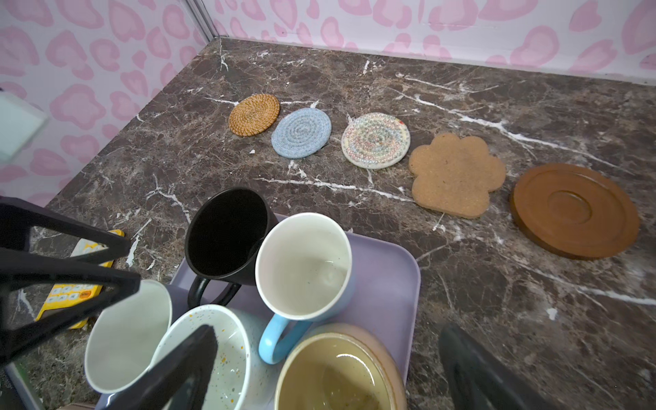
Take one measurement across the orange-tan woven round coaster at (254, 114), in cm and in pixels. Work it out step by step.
Actual size: about 10.6 cm
Opposite edges: (229, 127), (279, 102)
Apparent size = sqrt((279 - 229)^2 + (127 - 102)^2) = 56 px
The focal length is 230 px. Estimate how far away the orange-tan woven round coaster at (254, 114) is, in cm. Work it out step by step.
Distance = focal length * actual size / apparent size = 230 * 10.6 / 56 = 43.5 cm
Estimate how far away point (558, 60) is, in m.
0.372
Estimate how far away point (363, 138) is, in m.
0.366
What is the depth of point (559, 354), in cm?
21.2
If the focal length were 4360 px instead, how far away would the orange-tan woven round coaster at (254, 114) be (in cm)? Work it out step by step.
Distance = focal length * actual size / apparent size = 4360 * 10.6 / 56 = 825.3 cm
